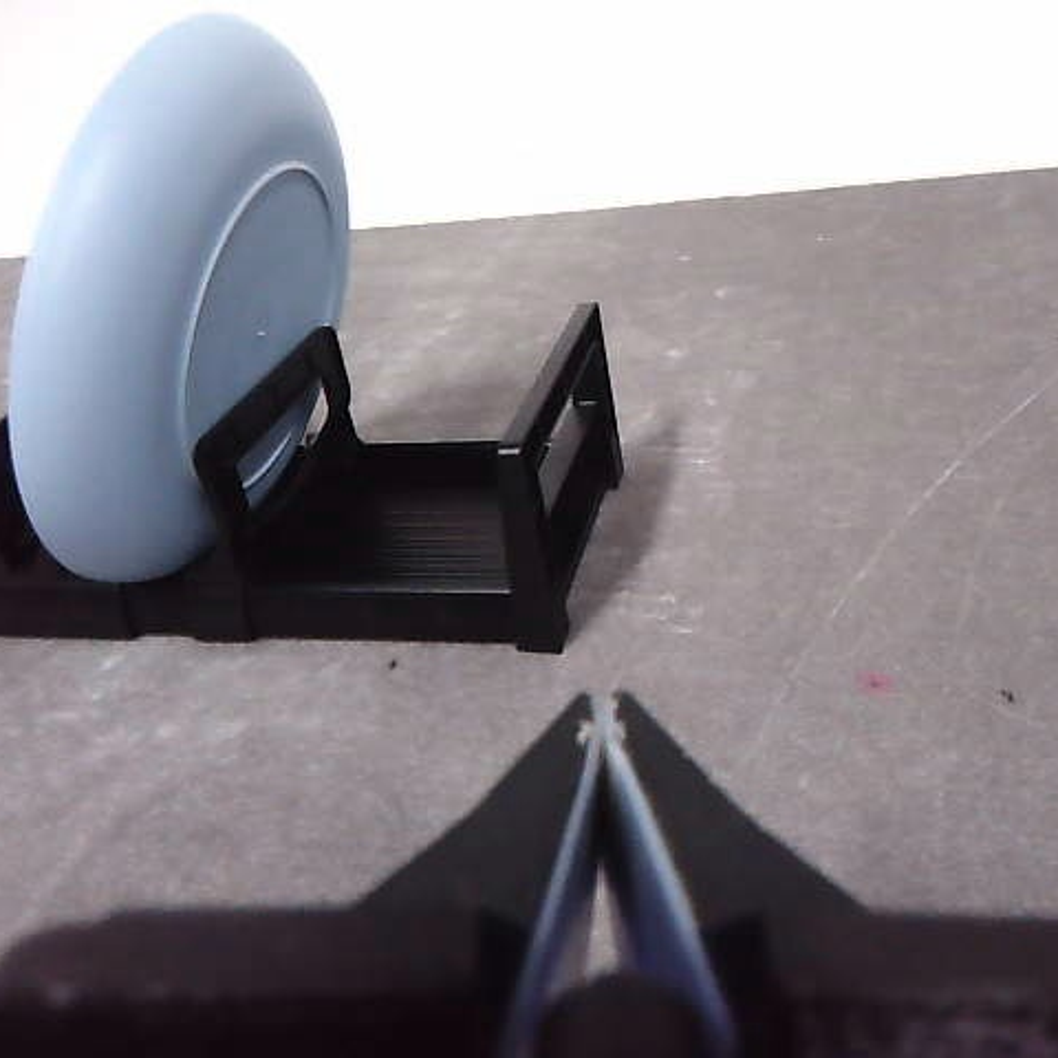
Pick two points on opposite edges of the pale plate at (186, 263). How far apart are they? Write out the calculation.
Real size ~ 17.1 cm
Opposite edges: (36, 529), (299, 67)
Size in pixels = sqrt((299 - 36)**2 + (529 - 67)**2) = 532 px
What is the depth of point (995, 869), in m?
0.243
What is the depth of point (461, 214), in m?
0.799
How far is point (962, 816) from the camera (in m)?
0.257
